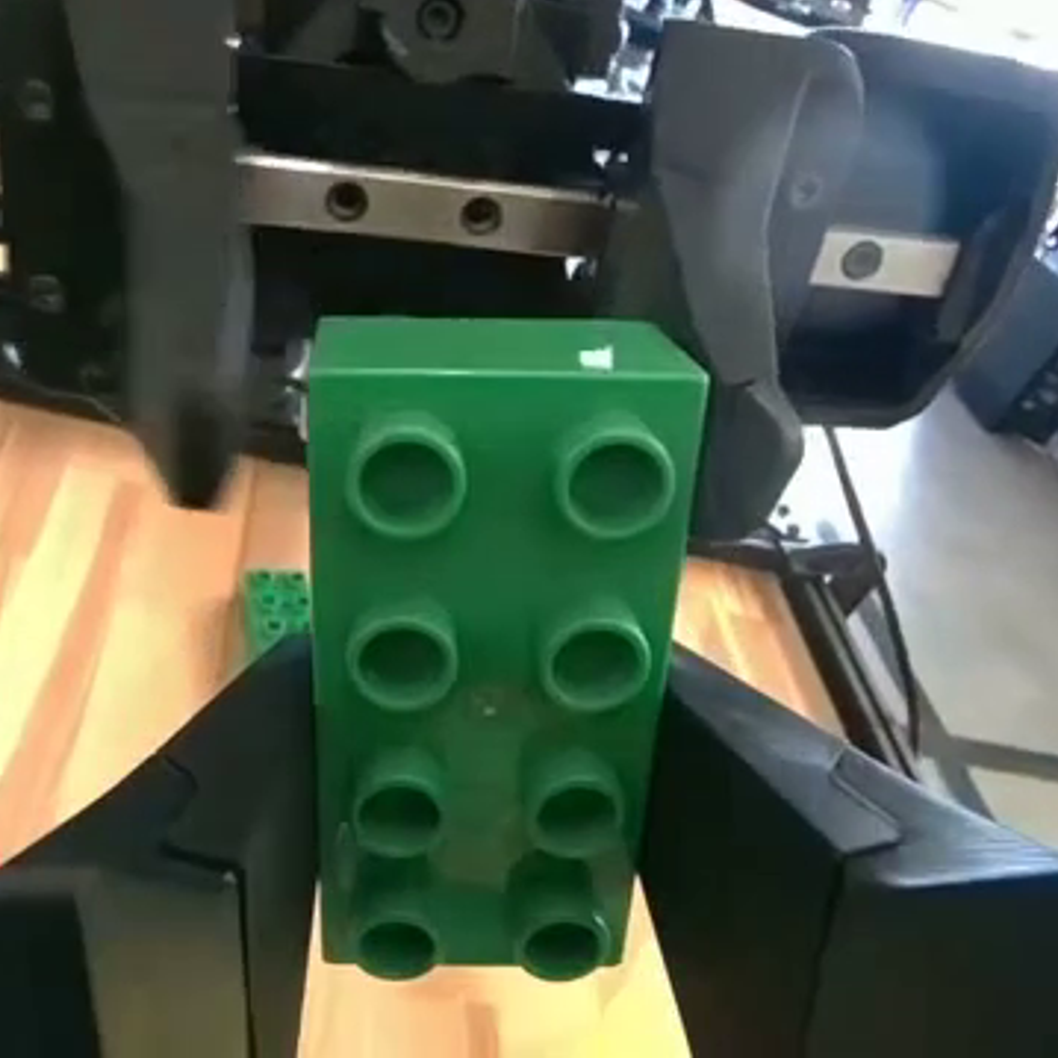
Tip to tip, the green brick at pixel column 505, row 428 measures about 6 cm.
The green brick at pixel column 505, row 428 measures 3 cm across.
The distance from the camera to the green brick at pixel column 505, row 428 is 8 cm.
